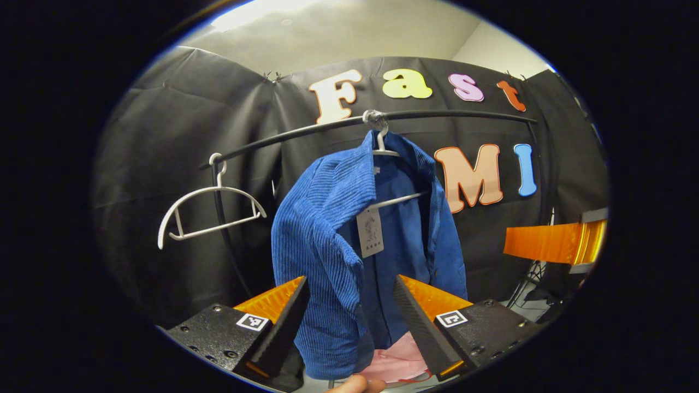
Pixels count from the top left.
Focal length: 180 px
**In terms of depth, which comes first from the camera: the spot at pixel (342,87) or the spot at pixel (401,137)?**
The nearer one is the spot at pixel (401,137).

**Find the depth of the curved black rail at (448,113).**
Roughly 25.9 centimetres from the viewpoint.

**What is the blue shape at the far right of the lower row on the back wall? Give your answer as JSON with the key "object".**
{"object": "letter I"}

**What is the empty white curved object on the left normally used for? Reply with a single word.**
Hanging

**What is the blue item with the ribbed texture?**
A corduroy jacket

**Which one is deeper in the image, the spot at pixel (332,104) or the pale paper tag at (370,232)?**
The spot at pixel (332,104) is further.

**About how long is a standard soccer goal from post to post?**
About 7.3 metres

